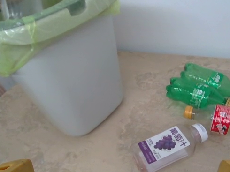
Q1. Quick one: depth of the red label at pixel column 221, row 119?
A1. About 37.1 cm.

Q2. Report the distance the purple grape label at pixel column 169, row 147 lies ahead of the fingertips along the gripper's heading.
A2. Roughly 21.7 cm ahead of the tips.

Q3. Do I correct left or right to get aligned with the purple grape label at pixel column 169, row 147?
A3. My answer: right.

Q4. Determine if the red label at pixel column 221, row 119 is positioned left of the end effector. Return a boolean.
A4. false

